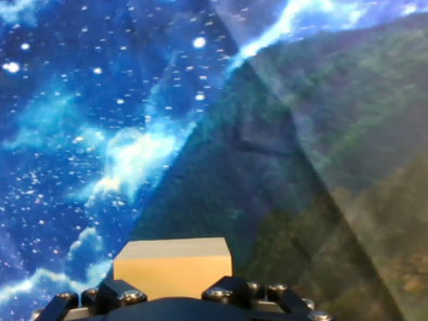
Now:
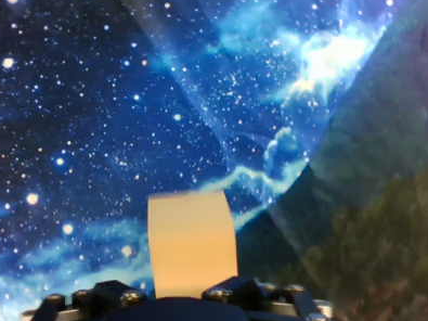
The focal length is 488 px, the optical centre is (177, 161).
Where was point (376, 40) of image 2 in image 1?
[185, 137]
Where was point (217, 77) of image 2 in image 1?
[15, 175]
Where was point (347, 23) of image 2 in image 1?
[154, 119]
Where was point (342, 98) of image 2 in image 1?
[149, 197]
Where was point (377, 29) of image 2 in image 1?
[186, 126]
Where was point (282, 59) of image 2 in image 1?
[86, 155]
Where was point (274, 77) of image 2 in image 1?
[78, 175]
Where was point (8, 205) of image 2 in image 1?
out of view
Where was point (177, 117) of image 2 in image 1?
out of view
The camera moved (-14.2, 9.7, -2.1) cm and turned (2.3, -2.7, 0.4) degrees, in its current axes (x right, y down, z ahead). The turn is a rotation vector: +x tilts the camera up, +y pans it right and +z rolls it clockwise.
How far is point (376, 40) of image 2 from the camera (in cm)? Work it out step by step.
Match in image 1: (185, 137)
Lens distortion: small
Without the rotation = (185, 137) rotated by (-2.3, 2.7, -0.4) degrees = (208, 156)
Disparity in x = 208 − 376 = -168 px
Pixels from centre = 208 − 177 = 31 px
Depth = (focal length × move right − pixels from centre × move ahead) ÷ disparity = (488 × (-14.2) − 31 × (-2.1)) ÷ (-168) = (-6929.6 − (-65.1)) ÷ (-168) = -6864.5 ÷ (-168) = 40.9 cm
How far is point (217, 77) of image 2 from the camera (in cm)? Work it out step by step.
Match in image 1: (15, 175)
Lens distortion: small
Without the rotation = (15, 175) rotated by (-2.3, 2.7, -0.4) degrees = (40, 195)
Disparity in x = 40 − 217 = -177 px
Pixels from centre = 40 − 177 = -137 px
Depth = (focal length × move right − pixels from centre × move ahead) ÷ disparity = (488 × (-14.2) − (-137) × (-2.1)) ÷ (-177) = (-6929.6 − 287.7) ÷ (-177) = -7217.3 ÷ (-177) = 40.8 cm
